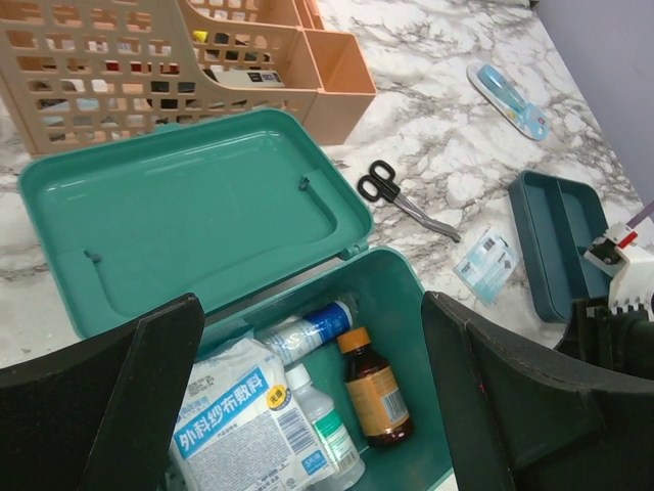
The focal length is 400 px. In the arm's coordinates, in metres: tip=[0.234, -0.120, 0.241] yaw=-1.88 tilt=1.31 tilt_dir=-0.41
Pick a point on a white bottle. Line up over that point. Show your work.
White bottle: pixel (317, 404)
Spot straight below the gripper: (240, 362)
Gap right in the image ≈ 0.068 m
Gap up in the image ≈ -0.026 m
Image right, in the arm's axes = (cos(yaw), sin(yaw)) = (cos(-1.88), sin(-1.88)) = (-0.304, -0.953)
Image up, in the arm's axes = (-sin(yaw), cos(yaw)) = (0.953, -0.304)
Move = gap right × image right + gap up × image up = 0.068 × (-0.304, -0.953) + (-0.026) × (0.953, -0.304) = (-0.045, -0.057) m
New position = tip + move = (0.234, -0.120) + (-0.045, -0.057) = (0.189, -0.177) m
Distance to move = √((-0.045)² + (-0.057)²) = 0.073 m
Lined up before moving (within 0.02 m)? 0.073 ≥ 0.02, so no
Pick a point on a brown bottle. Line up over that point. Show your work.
Brown bottle: pixel (375, 396)
Spot straight below the gripper: (240, 362)
Gap right in the image ≈ 0.120 m
Gap up in the image ≈ -0.018 m
Image right, in the arm's axes = (cos(yaw), sin(yaw)) = (cos(-1.88), sin(-1.88)) = (-0.304, -0.953)
Image up, in the arm's axes = (-sin(yaw), cos(yaw)) = (0.953, -0.304)
Move = gap right × image right + gap up × image up = 0.120 × (-0.304, -0.953) + (-0.018) × (0.953, -0.304) = (-0.054, -0.109) m
New position = tip + move = (0.234, -0.120) + (-0.054, -0.109) = (0.180, -0.229) m
Distance to move = √((-0.054)² + (-0.109)²) = 0.122 m
Lined up before moving (within 0.02 m)? 0.122 ≥ 0.02, so no
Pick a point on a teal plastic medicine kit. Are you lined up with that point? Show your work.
Teal plastic medicine kit: pixel (219, 209)
Spot straight below the gripper: (240, 362)
Gap right in the image ≈ -0.027 m
Gap up in the image ≈ 0.115 m
Image right, in the arm's axes = (cos(yaw), sin(yaw)) = (cos(-1.88), sin(-1.88)) = (-0.304, -0.953)
Image up, in the arm's axes = (-sin(yaw), cos(yaw)) = (0.953, -0.304)
Move = gap right × image right + gap up × image up = -0.027 × (-0.304, -0.953) + 0.115 × (0.953, -0.304) = (0.118, -0.009) m
New position = tip + move = (0.234, -0.120) + (0.118, -0.009) = (0.352, -0.129) m
Distance to move = √(0.118² + (-0.009)²) = 0.118 m
Lined up (within 0.02 m)? 0.118 ≥ 0.02, so no
